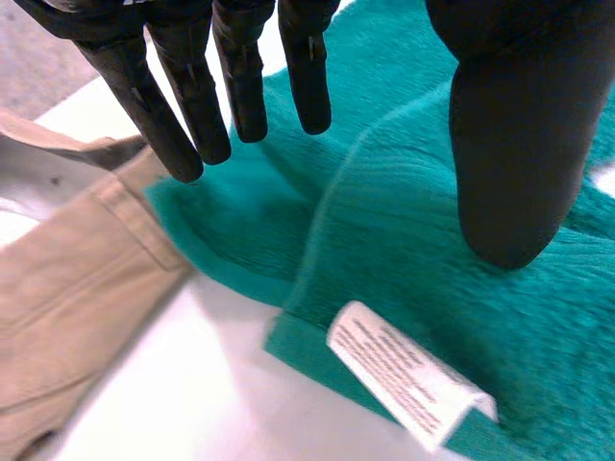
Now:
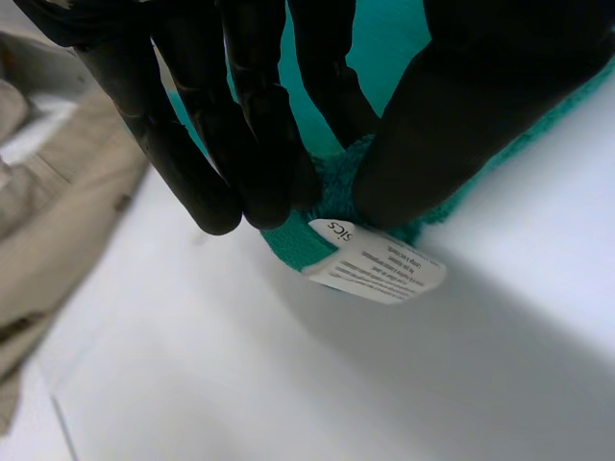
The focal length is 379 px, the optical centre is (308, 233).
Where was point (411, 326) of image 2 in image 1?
out of view
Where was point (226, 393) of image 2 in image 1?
out of view
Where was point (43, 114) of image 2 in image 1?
out of view
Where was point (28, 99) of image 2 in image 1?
out of view
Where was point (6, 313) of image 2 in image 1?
out of view
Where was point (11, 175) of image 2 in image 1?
out of view
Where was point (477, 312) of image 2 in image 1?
out of view
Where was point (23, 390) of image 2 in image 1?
out of view
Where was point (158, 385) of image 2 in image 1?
out of view
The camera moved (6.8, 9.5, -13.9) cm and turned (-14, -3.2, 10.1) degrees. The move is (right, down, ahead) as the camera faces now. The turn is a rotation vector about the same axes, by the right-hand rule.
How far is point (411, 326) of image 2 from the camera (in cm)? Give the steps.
In image 1: out of view, so can't triangulate
Depth by eye ≈ 22.1 cm
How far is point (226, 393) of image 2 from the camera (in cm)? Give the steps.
In image 1: out of view, so can't triangulate
Depth by eye ≈ 24.6 cm
